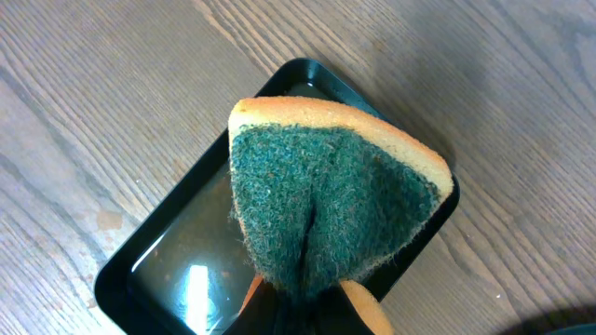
Prompt: From the camera, how far is pixel x=237, y=261? (Unit: centimeters) Return JSON.
Response: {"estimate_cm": 28.2}

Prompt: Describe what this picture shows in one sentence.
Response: A bent sponge with a green scouring side and an orange side is above a dark rectangular tray on a wood-grain surface.

Prompt: Is the rectangular tray at x=169, y=271 located more distant from the camera compared to the green-faced sponge at x=326, y=196? Return JSON.
Response: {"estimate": true}

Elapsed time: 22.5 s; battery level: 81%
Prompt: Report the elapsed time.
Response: The elapsed time is 22.5 s.

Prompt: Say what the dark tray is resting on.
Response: A wood-grain surface

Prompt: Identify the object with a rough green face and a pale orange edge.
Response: A scouring sponge

